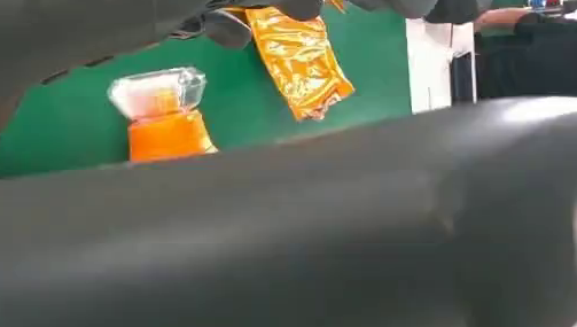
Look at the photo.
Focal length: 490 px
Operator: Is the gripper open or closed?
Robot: Can't tell from this view
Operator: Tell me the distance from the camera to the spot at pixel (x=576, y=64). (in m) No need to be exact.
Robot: 1.3 metres
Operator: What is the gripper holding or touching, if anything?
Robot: Dark gripper-like parts at the top of the view seem to be touching a shiny orange packet.
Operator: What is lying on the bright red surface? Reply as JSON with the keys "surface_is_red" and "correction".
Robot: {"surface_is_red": false, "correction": "The surface is green, not red; a clear plastic and orange item is on it."}
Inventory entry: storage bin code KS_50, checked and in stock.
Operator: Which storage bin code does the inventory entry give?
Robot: The storage bin code in the entry is KS_50.
